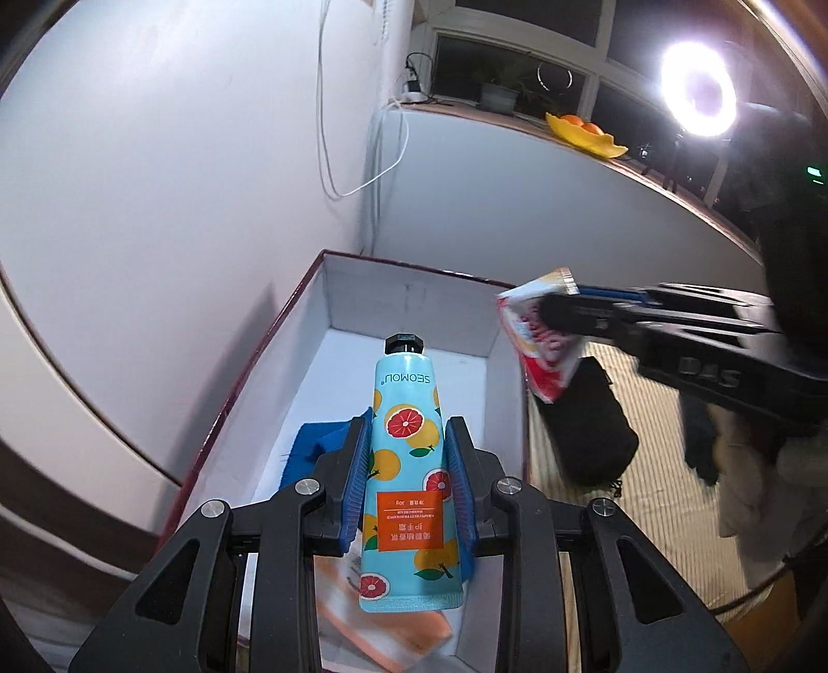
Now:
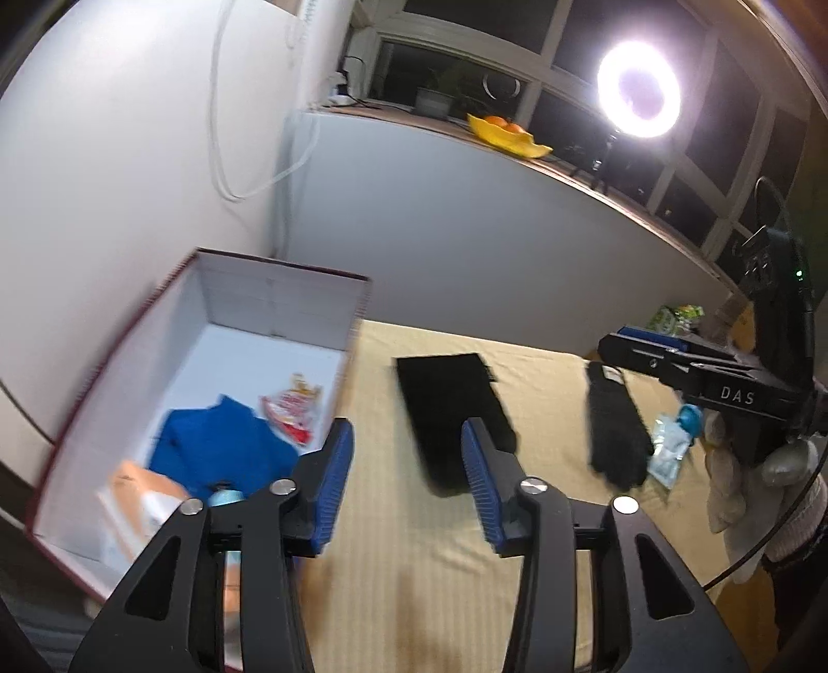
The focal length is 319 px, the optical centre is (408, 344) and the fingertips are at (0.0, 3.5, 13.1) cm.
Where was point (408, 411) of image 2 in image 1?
[545, 415]
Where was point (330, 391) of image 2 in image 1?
[483, 401]
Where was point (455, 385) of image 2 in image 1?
[582, 389]
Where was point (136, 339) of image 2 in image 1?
[268, 353]
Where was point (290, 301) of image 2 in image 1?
[426, 306]
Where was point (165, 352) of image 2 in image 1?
[291, 363]
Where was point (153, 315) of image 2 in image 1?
[284, 326]
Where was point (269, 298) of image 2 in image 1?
[404, 302]
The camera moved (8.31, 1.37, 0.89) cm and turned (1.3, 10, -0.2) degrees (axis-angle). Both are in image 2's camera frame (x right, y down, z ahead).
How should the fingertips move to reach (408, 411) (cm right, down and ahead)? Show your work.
Same point in image 1: (545, 415)
Lens distortion: too large to triangulate
Depth ≈ 30.1 cm
Right of the camera = (x − centre x) × depth / focal length = (408 − 408) × 30.1 / 319 = 0.0 cm
Down from the camera = (y − centre y) × depth / focal length = (411 − 344) × 30.1 / 319 = 6.3 cm
From the fingertips = (right, down, depth) − fingertips = (0.0, 6.3, 30.1) − (0.0, 3.5, 13.1) = (0.0, 2.8, 17.0) cm
Between the fingers? no
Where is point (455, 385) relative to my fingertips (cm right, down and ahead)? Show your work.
Same point in image 1: (582, 389)
Lens distortion: too large to triangulate
Depth ≈ 32.5 cm
Right of the camera = (x − centre x) × depth / focal length = (455 − 408) × 32.5 / 319 = 4.8 cm
Down from the camera = (y − centre y) × depth / focal length = (385 − 344) × 32.5 / 319 = 4.2 cm
From the fingertips = (right, down, depth) − fingertips = (4.8, 4.2, 32.5) − (0.0, 3.5, 13.1) = (4.8, 0.7, 19.4) cm
Between the fingers? no
